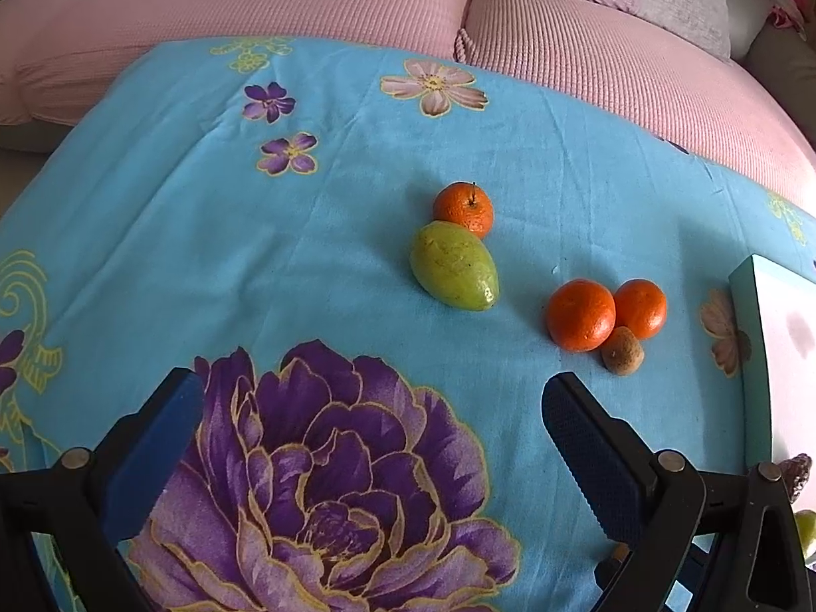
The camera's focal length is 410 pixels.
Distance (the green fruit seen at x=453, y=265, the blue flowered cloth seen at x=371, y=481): 11 cm
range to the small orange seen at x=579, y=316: 19 cm
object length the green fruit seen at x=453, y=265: 5 cm
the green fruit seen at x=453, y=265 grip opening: 4 cm
